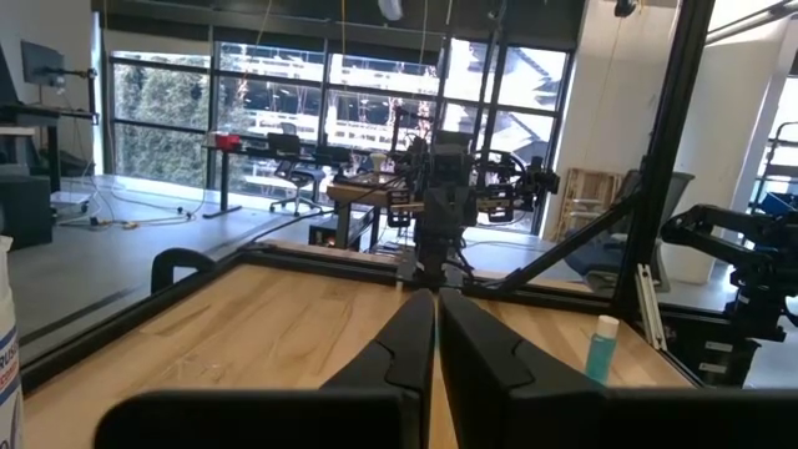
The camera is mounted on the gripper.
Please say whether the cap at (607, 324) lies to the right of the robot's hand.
Yes
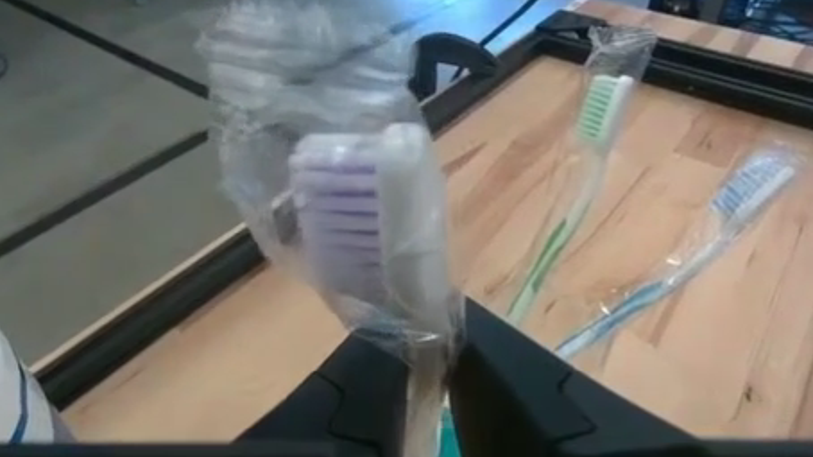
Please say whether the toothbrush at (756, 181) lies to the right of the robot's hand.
Yes
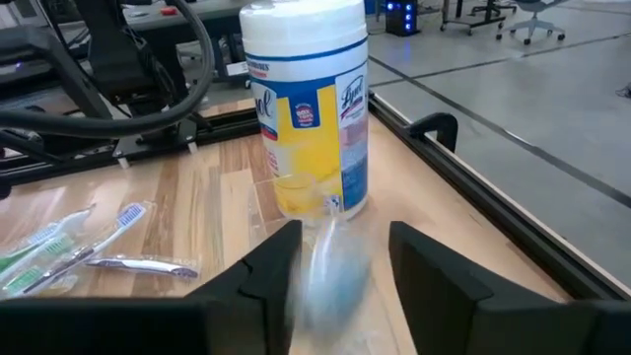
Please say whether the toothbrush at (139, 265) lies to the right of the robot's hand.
No
